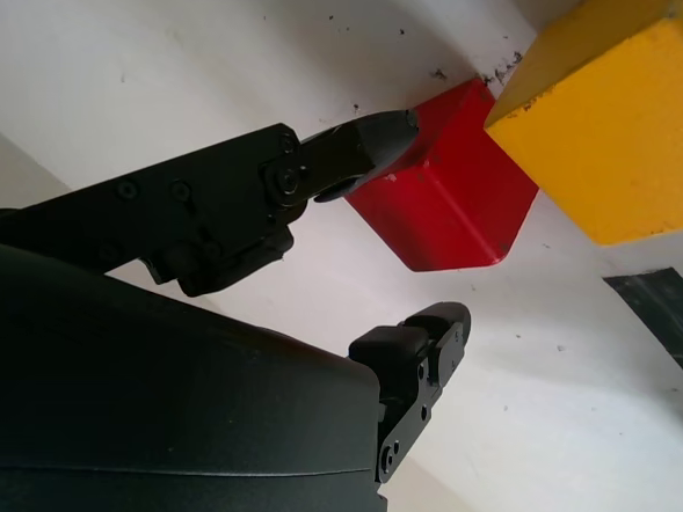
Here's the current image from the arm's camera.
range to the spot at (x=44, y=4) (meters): 0.27
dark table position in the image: No dark table in view.
